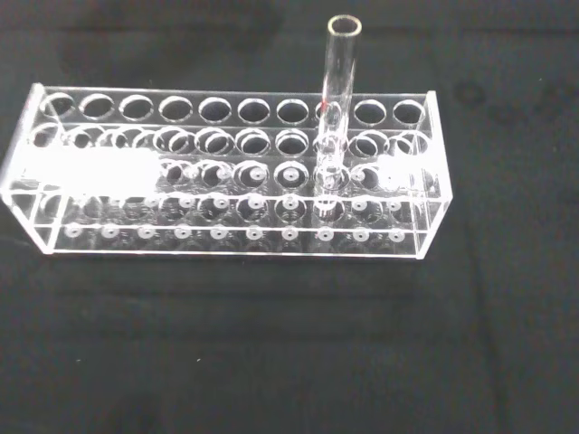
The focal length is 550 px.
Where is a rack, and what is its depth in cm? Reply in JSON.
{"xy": [227, 193], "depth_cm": 33.3}
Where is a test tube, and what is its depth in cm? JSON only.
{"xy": [339, 86], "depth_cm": 29.0}
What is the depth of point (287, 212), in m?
0.356
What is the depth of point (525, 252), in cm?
36.9
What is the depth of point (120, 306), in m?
0.343
